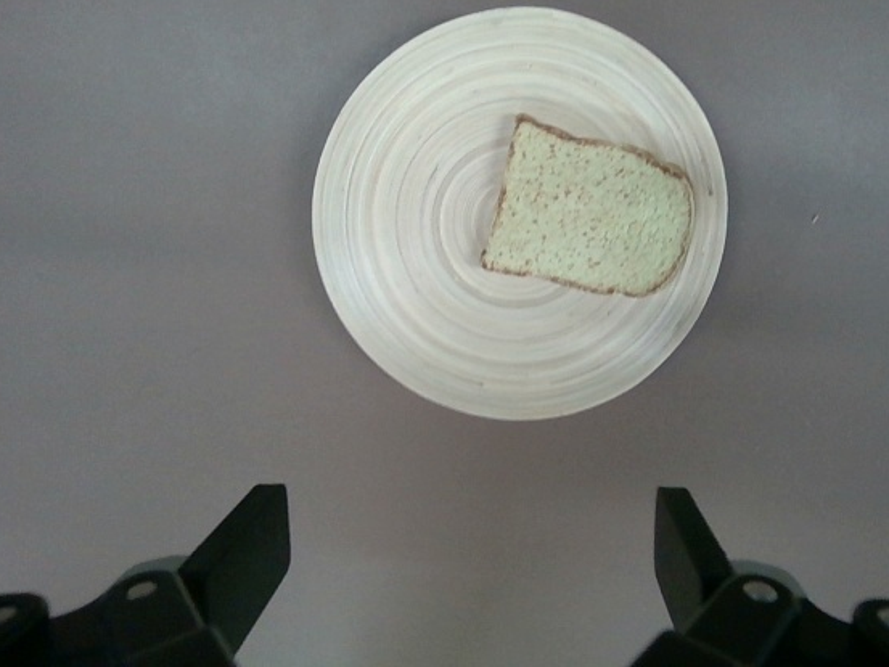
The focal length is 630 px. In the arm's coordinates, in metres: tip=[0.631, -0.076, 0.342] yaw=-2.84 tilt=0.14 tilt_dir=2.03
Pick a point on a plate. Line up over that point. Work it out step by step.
Plate: at (412, 203)
Where the gripper would land: (488, 272)
Error right in the image ≈ -0.056 m
Error up in the image ≈ 0.056 m
Image right, in the arm's axes = (cos(yaw), sin(yaw)) = (cos(-2.84), sin(-2.84)) = (-0.955, -0.297)
Image up, in the arm's axes = (-sin(yaw), cos(yaw)) = (0.297, -0.955)
Move = error right × image right + error up × image up = -0.056 × (-0.955, -0.297) + 0.056 × (0.297, -0.955) = (0.070, -0.037) m
New position = tip + move = (0.631, -0.076) + (0.070, -0.037) = (0.701, -0.113) m
Distance to move = √(0.070² + (-0.037)²) = 0.079 m
Lined up to begin with (within 0.02 m)? 0.079 ≥ 0.02, so no
